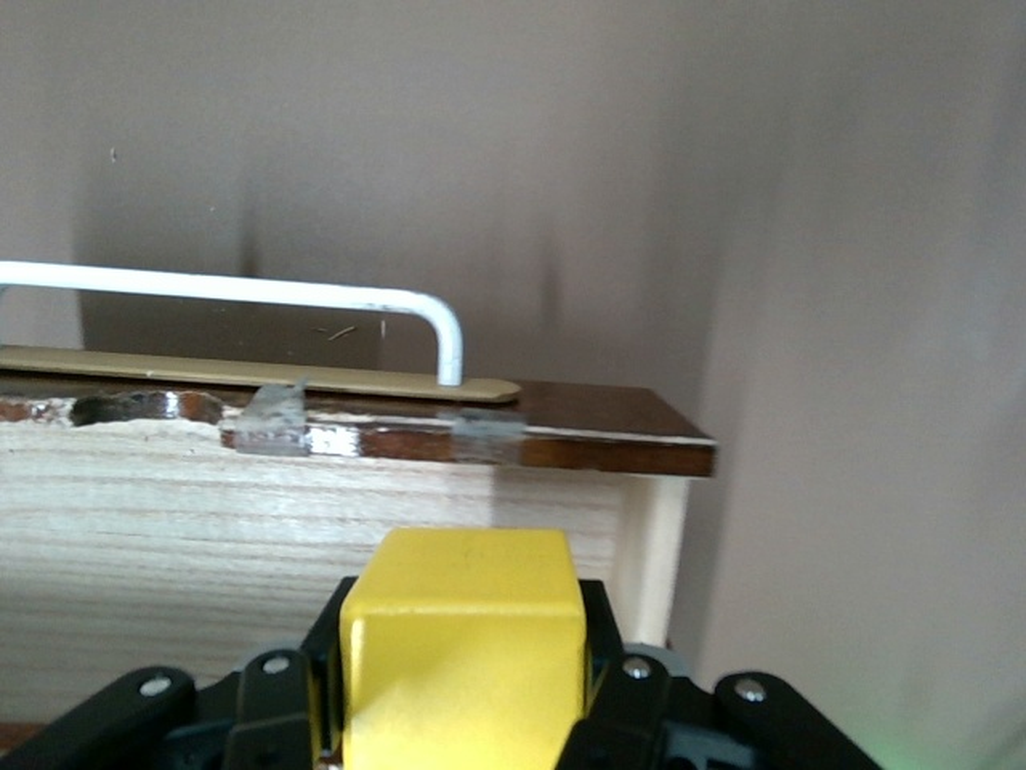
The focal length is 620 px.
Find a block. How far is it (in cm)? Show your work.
Position in the image: (460, 621)
Endpoints: (343, 649), (584, 649)
Apparent span = 584 - 343 = 241 px
True span ≈ 4.9 cm
Depth = focal length · true span / apparent span = 620 · 4.9 / 241 = 12.6 cm
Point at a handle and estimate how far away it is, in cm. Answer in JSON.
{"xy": [16, 273], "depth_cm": 19.5}
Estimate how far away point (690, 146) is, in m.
0.336
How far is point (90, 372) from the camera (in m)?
0.191
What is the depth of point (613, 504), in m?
0.256
